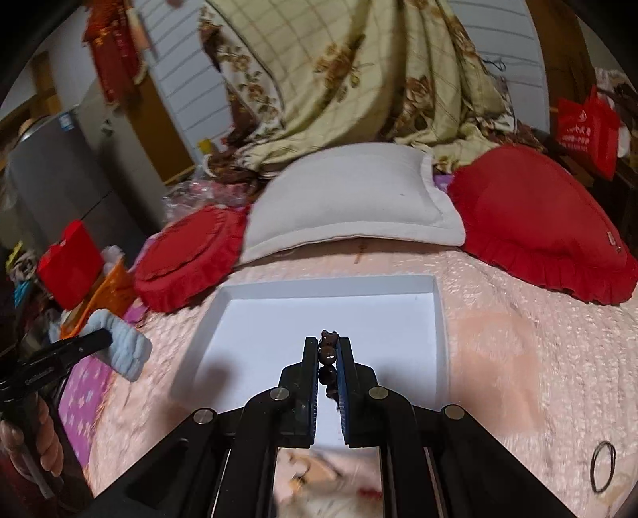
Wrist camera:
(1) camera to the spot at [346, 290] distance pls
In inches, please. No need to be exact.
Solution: Estimated at 13 inches.
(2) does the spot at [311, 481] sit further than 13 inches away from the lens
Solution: No
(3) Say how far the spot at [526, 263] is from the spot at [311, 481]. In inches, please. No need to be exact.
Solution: Straight line: 15 inches.
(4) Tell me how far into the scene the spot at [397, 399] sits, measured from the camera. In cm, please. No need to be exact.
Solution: It's about 7 centimeters away.
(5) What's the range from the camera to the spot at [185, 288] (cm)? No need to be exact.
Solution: The spot at [185, 288] sits about 40 centimeters away.
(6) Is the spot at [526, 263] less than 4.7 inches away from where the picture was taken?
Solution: No
